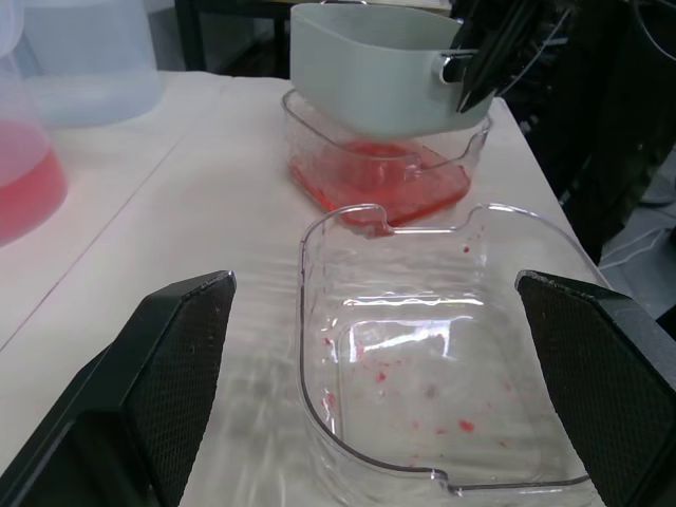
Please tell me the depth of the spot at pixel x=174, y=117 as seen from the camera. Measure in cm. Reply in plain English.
Relative to the camera, the spot at pixel x=174, y=117 sits at a depth of 50.1 centimetres.
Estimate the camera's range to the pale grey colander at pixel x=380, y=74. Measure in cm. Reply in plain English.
As far as I can tell, the pale grey colander at pixel x=380, y=74 is 26.3 centimetres from the camera.
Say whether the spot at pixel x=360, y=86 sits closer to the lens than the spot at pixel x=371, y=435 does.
no
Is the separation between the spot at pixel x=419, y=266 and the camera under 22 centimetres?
no
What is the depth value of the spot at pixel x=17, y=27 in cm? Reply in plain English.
Measured from the camera, the spot at pixel x=17, y=27 is 28.5 centimetres away.
